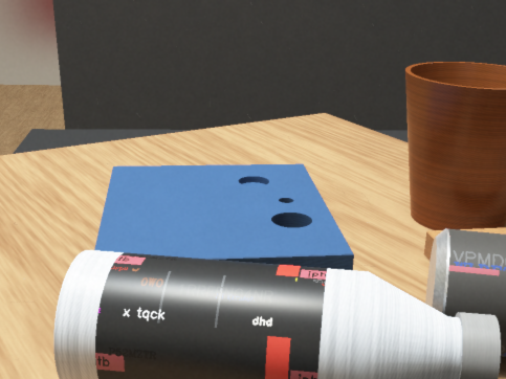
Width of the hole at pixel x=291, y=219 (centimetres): 2
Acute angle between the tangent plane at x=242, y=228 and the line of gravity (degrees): 90
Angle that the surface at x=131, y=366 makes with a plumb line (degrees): 1
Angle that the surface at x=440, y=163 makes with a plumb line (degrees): 8
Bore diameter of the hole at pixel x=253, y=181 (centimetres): 2
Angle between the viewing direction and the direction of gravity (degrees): 70
